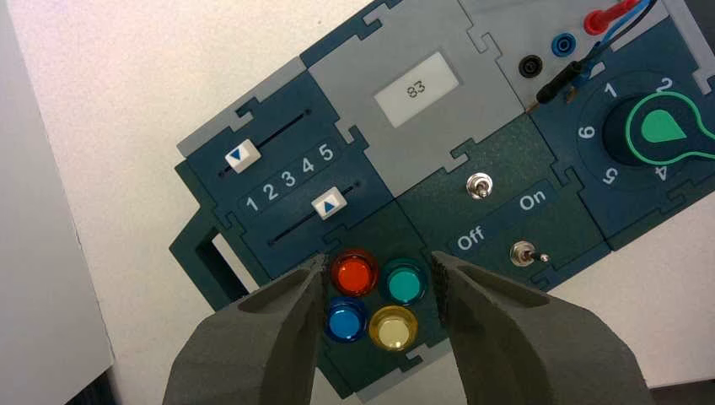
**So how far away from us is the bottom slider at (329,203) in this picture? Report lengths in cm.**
22.4

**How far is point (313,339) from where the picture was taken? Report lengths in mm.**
116

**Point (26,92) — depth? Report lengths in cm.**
31.9

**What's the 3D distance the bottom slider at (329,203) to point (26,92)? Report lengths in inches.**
12.1

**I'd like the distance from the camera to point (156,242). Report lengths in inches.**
13.3

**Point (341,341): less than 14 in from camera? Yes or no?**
Yes

